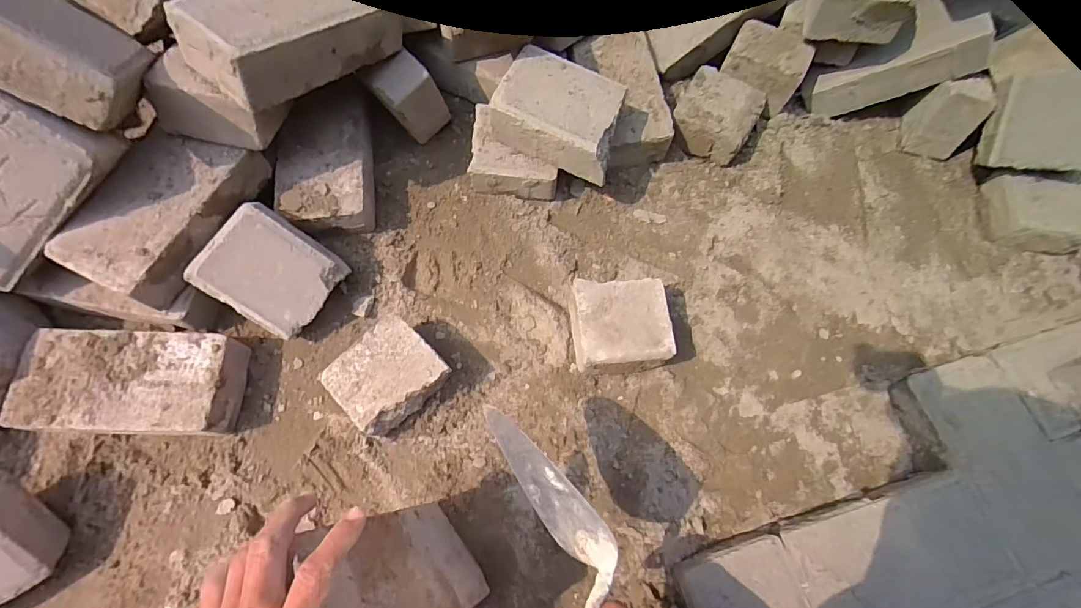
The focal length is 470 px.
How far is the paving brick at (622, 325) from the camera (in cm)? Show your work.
Edge pixels: (570, 326), (673, 326)
Real span ≈ 12.3 cm
Apparent span = 673 − 570 = 103 px
Depth = focal length × real span / apparent span = 470 × 12.3 / 103 = 56.1 cm
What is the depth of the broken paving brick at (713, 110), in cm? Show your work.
Edge pixels: (734, 77), (693, 155)
Real span ≈ 12.7 cm
Apparent span = √((734 − 693)² + (155 − 77)²) = 88 px
Depth = focal length × real span / apparent span = 470 × 12.7 / 88 = 67.8 cm
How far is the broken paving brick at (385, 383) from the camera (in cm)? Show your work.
Edge pixels: (345, 413), (426, 341)
Real span ≈ 12.2 cm
Apparent span = √((426 − 345)² + (413 − 341)²) = 108 px
Depth = focal length × real span / apparent span = 470 × 12.2 / 108 = 53.1 cm
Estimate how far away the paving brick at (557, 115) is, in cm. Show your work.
Edge pixels: (496, 87), (611, 137)
Real span ≈ 15.8 cm
Apparent span = √((611 − 496)² + (137 − 87)²) = 125 px
Depth = focal length × real span / apparent span = 470 × 15.8 / 125 = 59.4 cm
